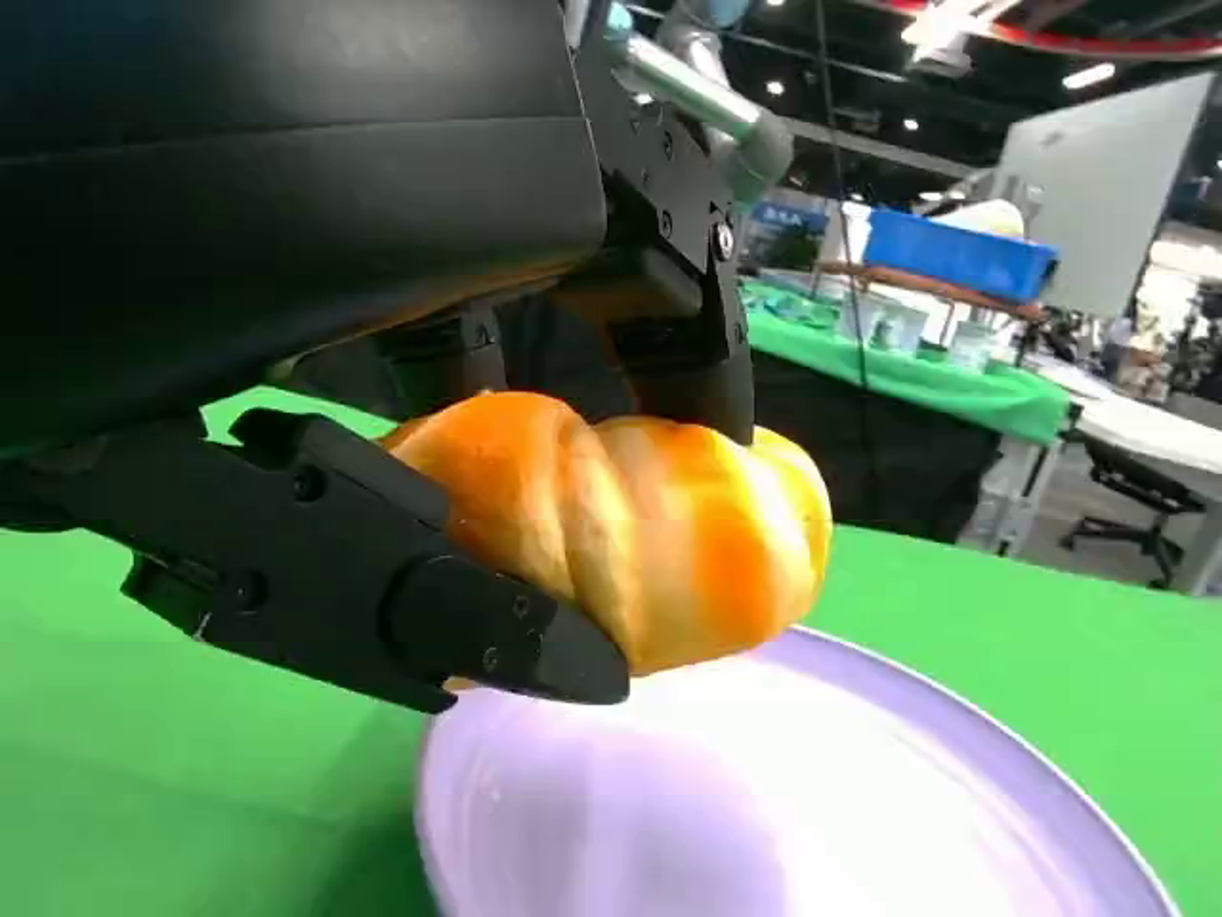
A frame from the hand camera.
**The blue bin at (1007, 268), length end to end, in inches?**
9.0

**is the blue bin at (1007, 268) thinner than 6 inches across
Yes or no?**
Yes.

**Can you measure the blue bin at (1007, 268) to the plate at (795, 778), in inches?**
35.8

**Out of the blue bin at (1007, 268) and the plate at (795, 778), which one is the farther away?**
blue bin

